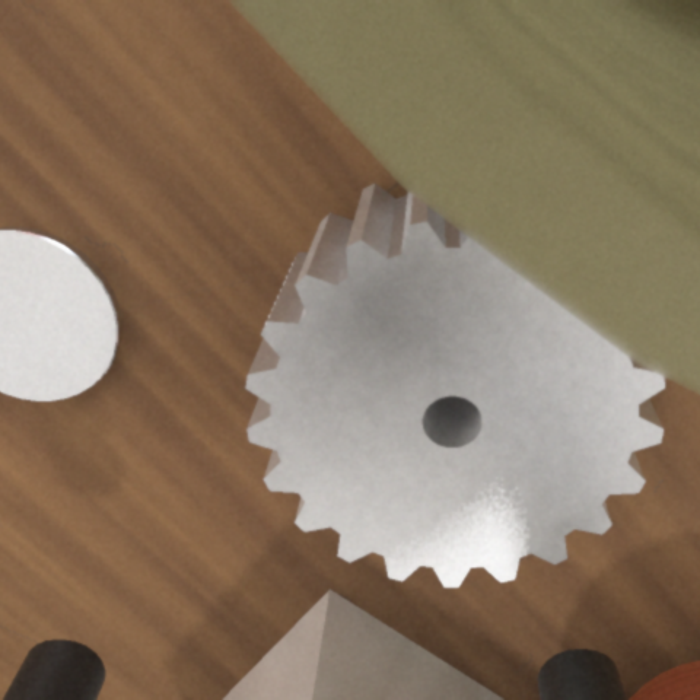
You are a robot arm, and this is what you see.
In the end effector's frame, the gear's up/down displacement from the approach line is 0.042 metres up.
Along its own axes, the gripper should go toward the coin by 0.038 metres to the left and 0.037 metres up.
Relative to the fingertips, the closer of the spot at pixel 183,102 and the spot at pixel 496,635 is the spot at pixel 496,635.
For the fingertips to be even with the coin, the arm must advance 0.021 metres.
With respect to the gripper tips, the lateral displacement of the gear is 0.011 metres to the right.
